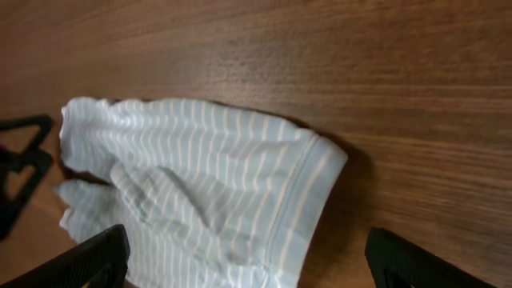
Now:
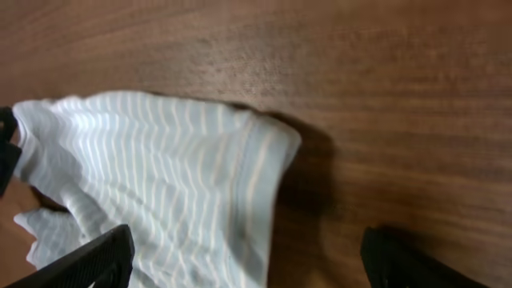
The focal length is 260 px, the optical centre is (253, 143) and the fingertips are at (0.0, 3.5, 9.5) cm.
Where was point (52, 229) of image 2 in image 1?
[88, 198]
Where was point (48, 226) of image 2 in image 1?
[84, 196]
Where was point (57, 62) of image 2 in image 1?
[99, 58]
